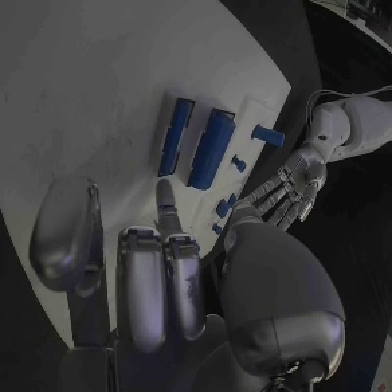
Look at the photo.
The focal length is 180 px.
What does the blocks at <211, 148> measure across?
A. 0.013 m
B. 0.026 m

B

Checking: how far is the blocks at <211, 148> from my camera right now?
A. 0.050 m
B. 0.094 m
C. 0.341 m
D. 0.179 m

D

